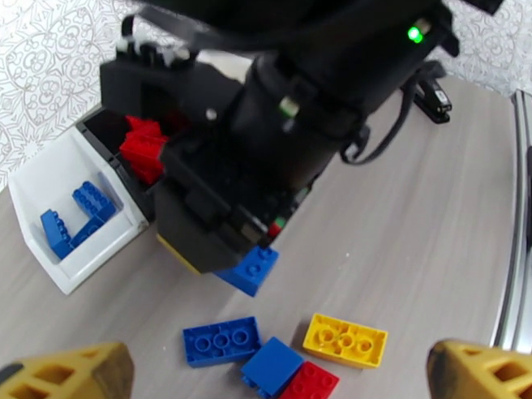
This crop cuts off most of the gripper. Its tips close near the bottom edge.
From the end effector fingertips to the yellow brick @ (350, 344) it is 181 millimetres.
The straight-line distance between the gripper tips and the blue lego @ (231, 341) is 187 millimetres.
